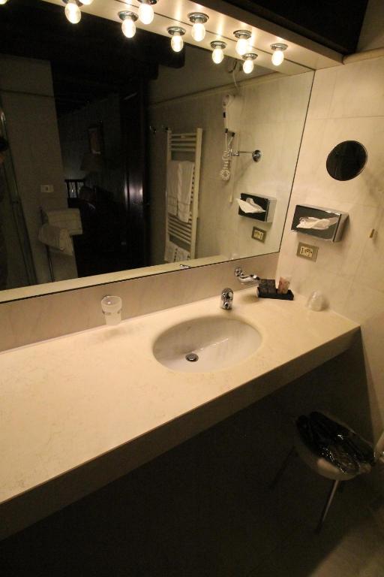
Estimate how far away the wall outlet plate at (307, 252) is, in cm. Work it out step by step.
Endpoints: (297, 249), (317, 254)
Physical span ≈ 11.0 cm
Span in pixels = √((317 - 297)² + (254 - 249)²) = 21 px
Focal length ≈ 270 px
Depth = focal length × physical span / span in pixels = 270 × 11.0 / 21 = 141.4 cm
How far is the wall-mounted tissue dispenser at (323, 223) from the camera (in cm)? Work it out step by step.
Endpoints: (293, 216), (344, 228)
Physical span ≈ 24.5 cm
Span in pixels = √((344 - 293)² + (228 - 216)²) = 52 px
Depth = focal length × physical span / span in pixels = 270 × 24.5 / 52 = 127.2 cm
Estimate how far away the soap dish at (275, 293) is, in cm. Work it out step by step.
Endpoints: (257, 292), (294, 295)
Physical span ≈ 19.7 cm
Span in pixels = √((294 - 257)² + (295 - 292)²) = 37 px
Depth = focal length × physical span / span in pixels = 270 × 19.7 / 37 = 143.8 cm
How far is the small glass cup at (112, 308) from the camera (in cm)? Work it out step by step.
Endpoints: (110, 295), (110, 325)
Physical span ≈ 12.0 cm
Span in pixels = 325 - 295 = 30 px
Depth = focal length × physical span / span in pixels = 270 × 12.0 / 30 = 108.0 cm
